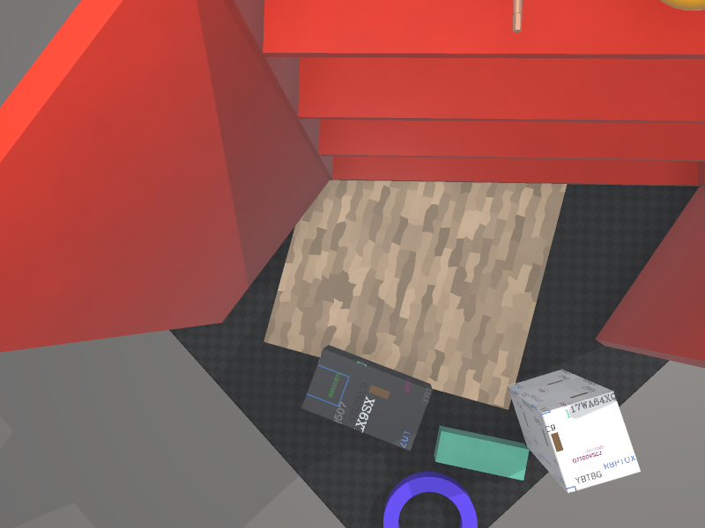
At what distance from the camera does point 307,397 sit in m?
0.787

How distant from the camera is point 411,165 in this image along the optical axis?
2.779ft

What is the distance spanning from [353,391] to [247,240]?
0.222m

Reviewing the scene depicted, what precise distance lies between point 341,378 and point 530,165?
1.146 ft

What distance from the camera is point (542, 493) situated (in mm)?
1560

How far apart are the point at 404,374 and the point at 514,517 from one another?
912 millimetres

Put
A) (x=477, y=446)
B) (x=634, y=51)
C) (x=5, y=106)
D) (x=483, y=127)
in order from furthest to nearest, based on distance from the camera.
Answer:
(x=477, y=446) > (x=483, y=127) > (x=634, y=51) > (x=5, y=106)

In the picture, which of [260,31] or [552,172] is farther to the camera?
[552,172]

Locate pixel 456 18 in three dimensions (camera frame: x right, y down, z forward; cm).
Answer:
(6.3, -14.8, 40.8)

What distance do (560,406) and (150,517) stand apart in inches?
50.51

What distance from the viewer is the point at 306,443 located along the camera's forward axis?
2.774 feet

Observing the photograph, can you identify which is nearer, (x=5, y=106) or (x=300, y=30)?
(x=5, y=106)

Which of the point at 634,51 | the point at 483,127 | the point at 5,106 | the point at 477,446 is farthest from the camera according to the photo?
the point at 477,446

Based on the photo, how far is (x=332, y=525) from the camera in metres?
1.589

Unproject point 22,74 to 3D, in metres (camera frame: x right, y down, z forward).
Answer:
(-0.827, -0.476, 1.698)

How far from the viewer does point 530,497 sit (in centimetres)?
156.2

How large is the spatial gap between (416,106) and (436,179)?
29.5 cm

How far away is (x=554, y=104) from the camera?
0.548m

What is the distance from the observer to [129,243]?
1.434ft

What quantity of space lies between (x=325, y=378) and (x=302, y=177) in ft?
0.775

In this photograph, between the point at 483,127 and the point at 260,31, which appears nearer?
the point at 260,31

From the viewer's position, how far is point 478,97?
552 mm

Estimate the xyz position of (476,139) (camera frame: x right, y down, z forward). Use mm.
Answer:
(127, -128, 697)
